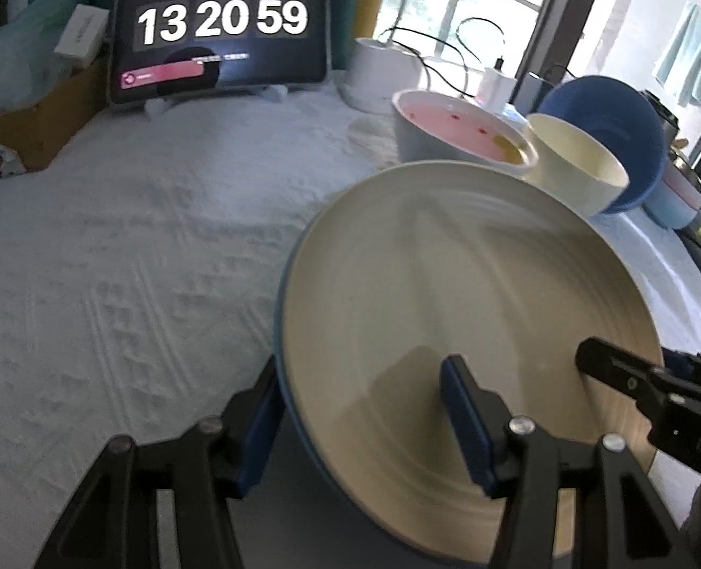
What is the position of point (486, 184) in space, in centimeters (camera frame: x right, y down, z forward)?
(7.8, -5.8, 17.2)

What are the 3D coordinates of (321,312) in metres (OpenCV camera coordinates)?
(-0.011, 0.010, 0.120)

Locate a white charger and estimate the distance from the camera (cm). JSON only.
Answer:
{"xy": [381, 69], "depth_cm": 31.6}

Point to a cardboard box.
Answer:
[33,122]

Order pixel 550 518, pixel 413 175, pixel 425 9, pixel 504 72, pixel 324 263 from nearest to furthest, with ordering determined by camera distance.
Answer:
pixel 550 518 → pixel 324 263 → pixel 413 175 → pixel 504 72 → pixel 425 9

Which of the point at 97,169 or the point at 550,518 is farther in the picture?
the point at 97,169

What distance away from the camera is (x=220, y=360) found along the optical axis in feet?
0.438

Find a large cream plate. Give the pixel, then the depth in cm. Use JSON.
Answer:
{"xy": [451, 299], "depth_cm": 15.0}

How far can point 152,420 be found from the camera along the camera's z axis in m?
0.109

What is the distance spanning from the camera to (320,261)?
12.9 cm

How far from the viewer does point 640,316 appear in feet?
0.430

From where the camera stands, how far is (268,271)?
168mm

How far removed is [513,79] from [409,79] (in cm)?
13.3

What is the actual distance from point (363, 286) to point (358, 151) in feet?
0.541

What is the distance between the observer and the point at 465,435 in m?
0.087

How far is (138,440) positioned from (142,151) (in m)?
0.221

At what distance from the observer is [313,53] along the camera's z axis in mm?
300

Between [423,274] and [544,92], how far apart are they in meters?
0.391

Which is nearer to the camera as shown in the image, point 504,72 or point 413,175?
point 413,175

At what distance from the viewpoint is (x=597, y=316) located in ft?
0.485
